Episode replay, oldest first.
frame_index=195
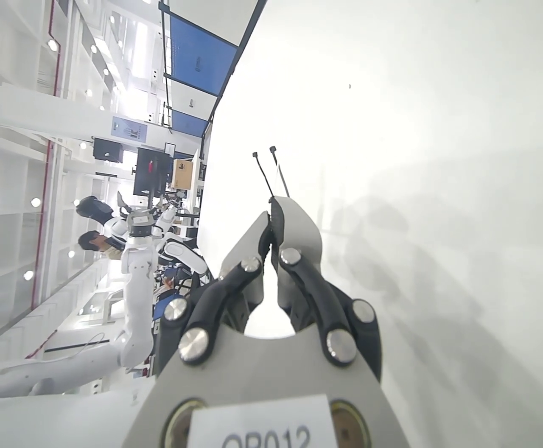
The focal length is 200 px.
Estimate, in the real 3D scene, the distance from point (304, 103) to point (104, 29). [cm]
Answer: 738 cm.
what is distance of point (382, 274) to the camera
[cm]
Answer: 11 cm.
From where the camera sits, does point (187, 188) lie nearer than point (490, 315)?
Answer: No.
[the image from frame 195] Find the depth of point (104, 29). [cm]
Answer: 449 cm.
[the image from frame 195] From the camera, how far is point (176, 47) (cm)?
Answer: 277 cm.
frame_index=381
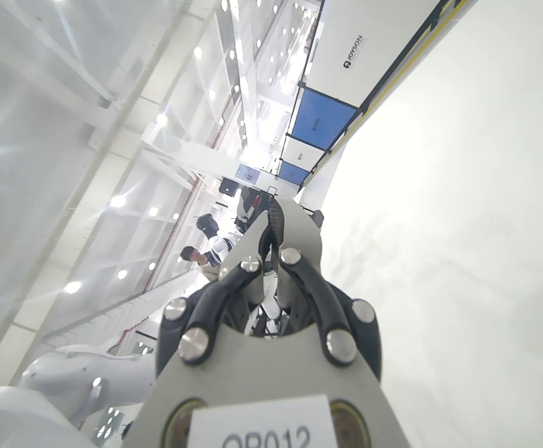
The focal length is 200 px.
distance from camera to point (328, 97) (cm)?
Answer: 293 cm.
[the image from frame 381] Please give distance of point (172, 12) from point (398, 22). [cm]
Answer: 732 cm.
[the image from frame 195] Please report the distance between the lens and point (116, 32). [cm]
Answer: 467 cm.
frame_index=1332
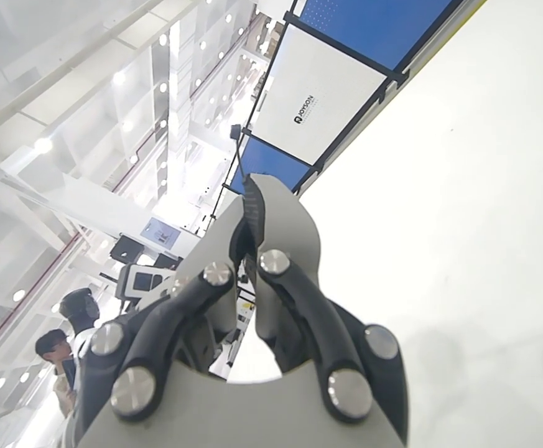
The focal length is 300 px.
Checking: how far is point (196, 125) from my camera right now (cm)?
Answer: 879 cm.
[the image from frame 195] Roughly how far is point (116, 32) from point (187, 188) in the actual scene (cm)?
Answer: 593 cm.
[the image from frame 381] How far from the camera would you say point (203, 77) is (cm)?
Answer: 695 cm.
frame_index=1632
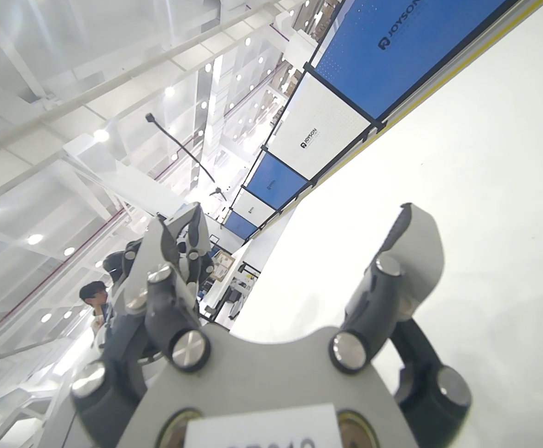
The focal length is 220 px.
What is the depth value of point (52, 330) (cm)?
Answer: 810 cm.
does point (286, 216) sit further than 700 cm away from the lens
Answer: No.
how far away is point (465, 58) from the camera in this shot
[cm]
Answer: 154 cm.
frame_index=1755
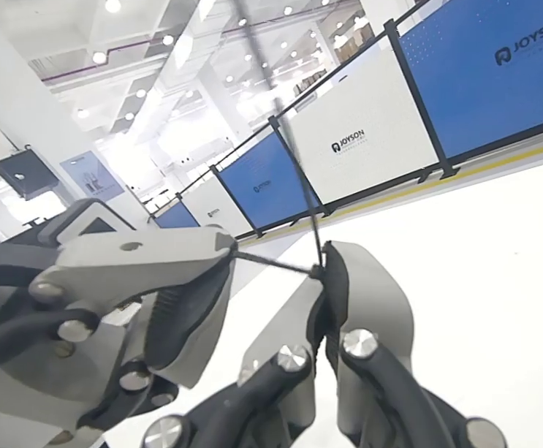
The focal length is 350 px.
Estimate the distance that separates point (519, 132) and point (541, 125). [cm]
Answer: 12 cm.
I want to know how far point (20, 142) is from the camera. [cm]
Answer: 540 cm.
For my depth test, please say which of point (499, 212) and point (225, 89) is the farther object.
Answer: Point (225, 89).
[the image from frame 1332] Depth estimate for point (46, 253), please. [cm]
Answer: 751 cm.
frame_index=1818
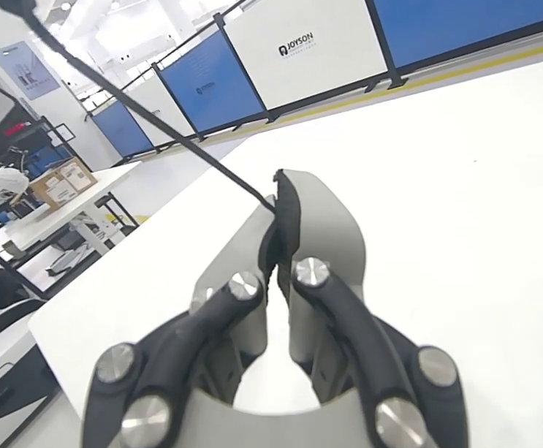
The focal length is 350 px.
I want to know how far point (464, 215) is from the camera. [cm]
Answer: 26 cm.
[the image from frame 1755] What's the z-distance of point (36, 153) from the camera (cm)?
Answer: 545 cm.
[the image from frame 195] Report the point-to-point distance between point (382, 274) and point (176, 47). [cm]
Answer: 394 cm.
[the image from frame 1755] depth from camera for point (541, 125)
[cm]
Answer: 193 cm.
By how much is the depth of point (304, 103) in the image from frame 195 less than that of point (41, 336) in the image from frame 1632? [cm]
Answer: 766 cm.
